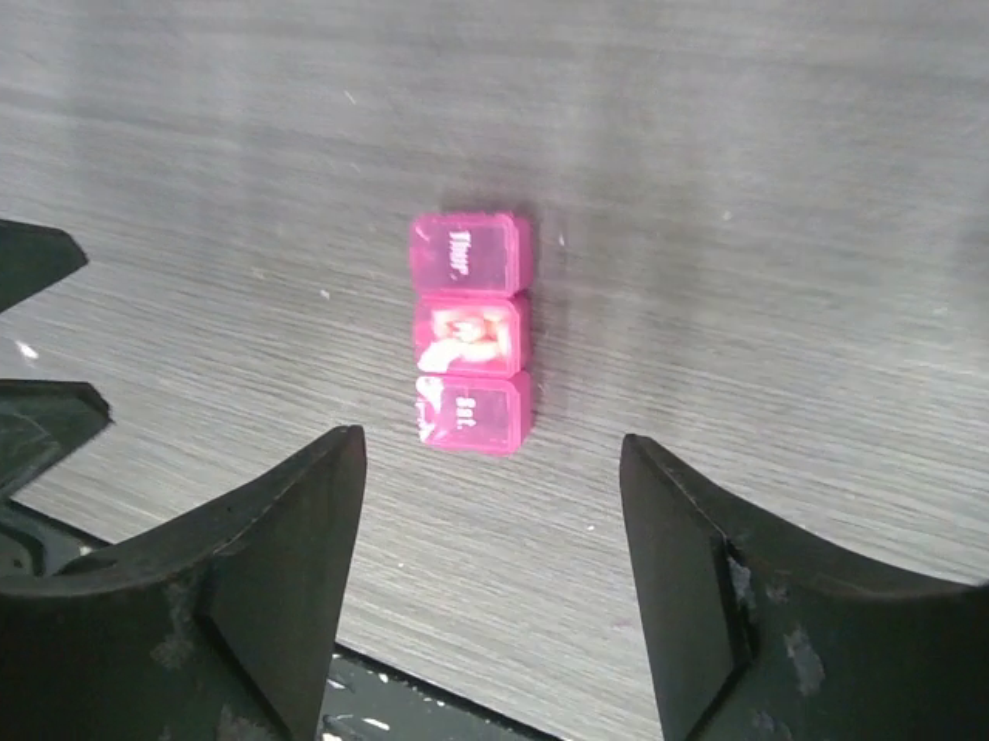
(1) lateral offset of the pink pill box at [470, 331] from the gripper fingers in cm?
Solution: 0.8 to the left
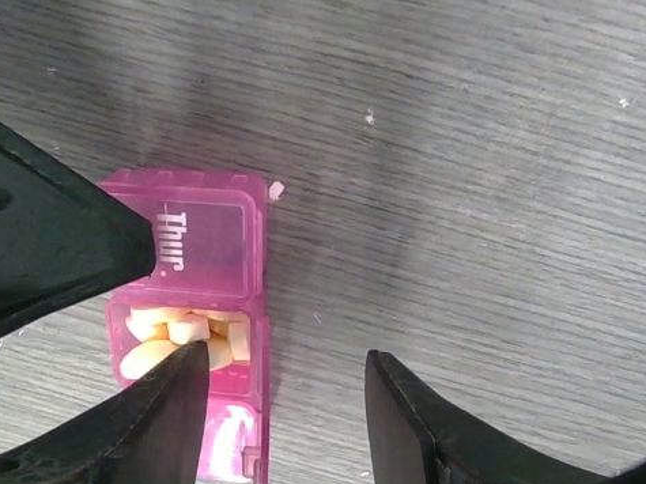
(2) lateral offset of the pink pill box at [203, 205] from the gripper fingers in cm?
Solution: 1.7 to the left
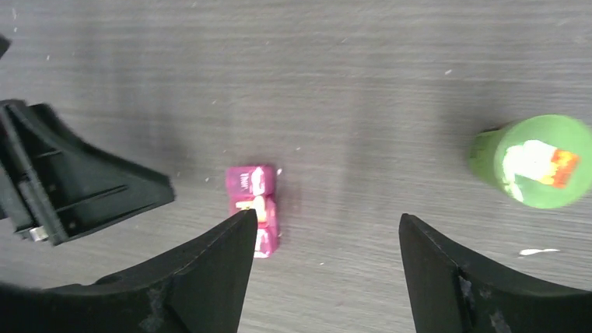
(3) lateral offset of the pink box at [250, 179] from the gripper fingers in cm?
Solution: 7.1 to the left
